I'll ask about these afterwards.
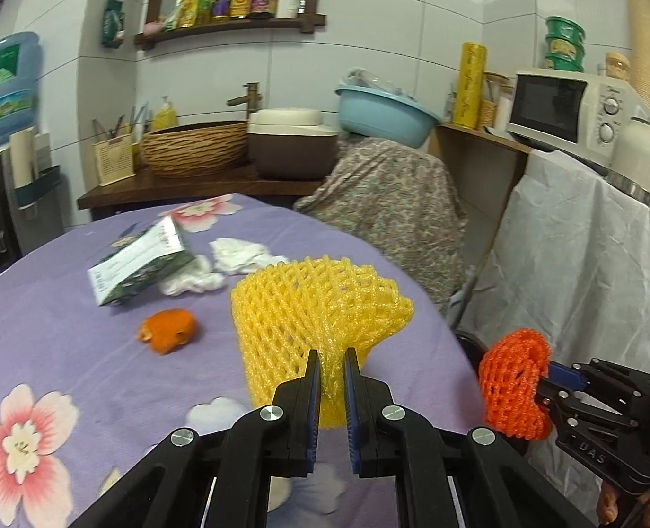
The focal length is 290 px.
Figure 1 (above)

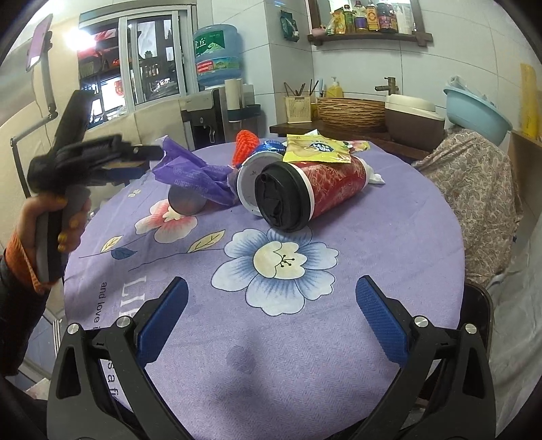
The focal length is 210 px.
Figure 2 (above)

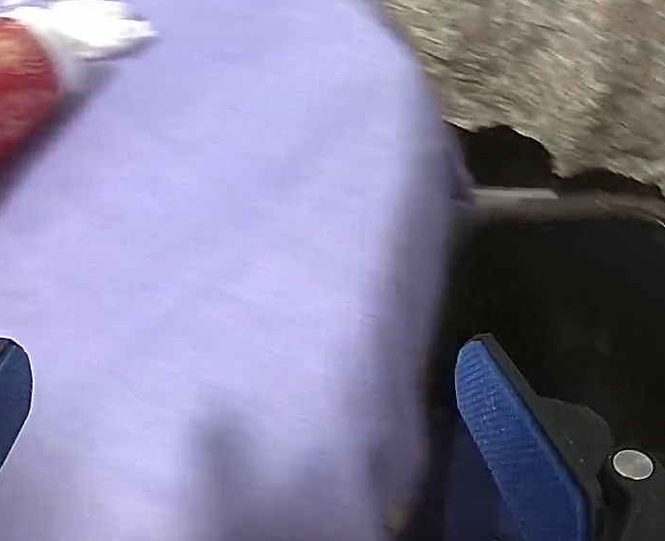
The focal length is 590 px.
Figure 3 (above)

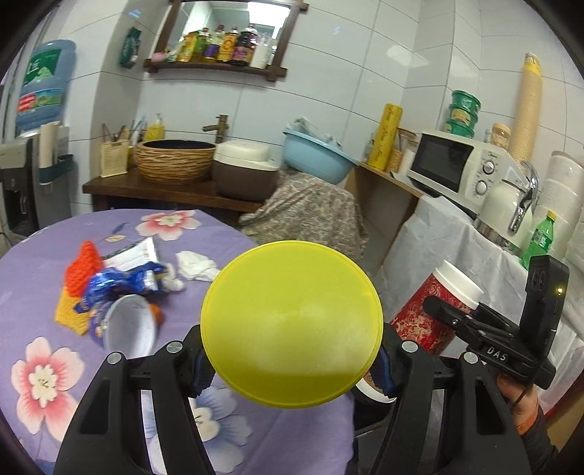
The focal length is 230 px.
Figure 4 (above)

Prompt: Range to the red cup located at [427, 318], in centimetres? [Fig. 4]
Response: 17.1 cm

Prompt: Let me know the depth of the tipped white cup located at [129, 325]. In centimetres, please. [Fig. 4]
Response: 20.2 cm

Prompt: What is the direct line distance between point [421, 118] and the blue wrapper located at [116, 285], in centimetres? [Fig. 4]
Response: 129.9 cm

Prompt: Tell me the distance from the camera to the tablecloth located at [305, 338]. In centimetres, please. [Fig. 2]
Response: 15.0 cm

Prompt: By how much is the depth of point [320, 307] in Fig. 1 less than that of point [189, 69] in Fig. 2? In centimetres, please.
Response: 89.4 cm

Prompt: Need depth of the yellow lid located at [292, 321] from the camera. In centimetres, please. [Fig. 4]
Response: 7.7 cm

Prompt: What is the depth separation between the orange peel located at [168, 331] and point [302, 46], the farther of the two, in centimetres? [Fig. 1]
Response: 66.8 cm

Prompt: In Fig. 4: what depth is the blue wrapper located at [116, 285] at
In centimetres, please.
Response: 21.0 cm

